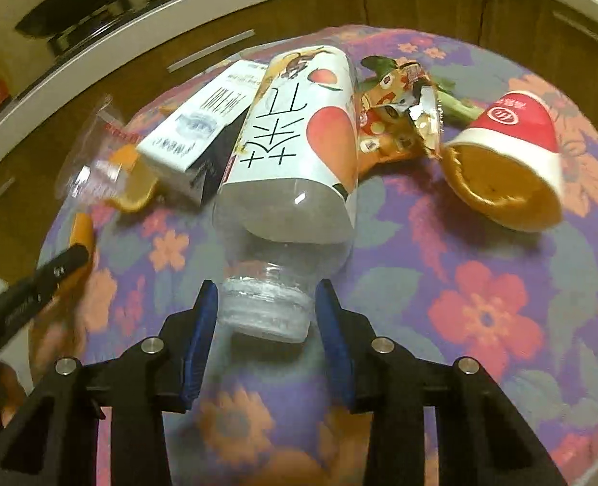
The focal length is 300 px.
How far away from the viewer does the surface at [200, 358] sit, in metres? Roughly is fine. It's about 0.09m away.
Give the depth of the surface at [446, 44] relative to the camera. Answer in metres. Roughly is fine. Depth: 0.27m.
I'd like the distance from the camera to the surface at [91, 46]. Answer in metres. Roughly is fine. Its depth is about 0.28m.
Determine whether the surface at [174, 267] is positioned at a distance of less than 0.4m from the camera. yep
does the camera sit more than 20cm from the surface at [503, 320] nope
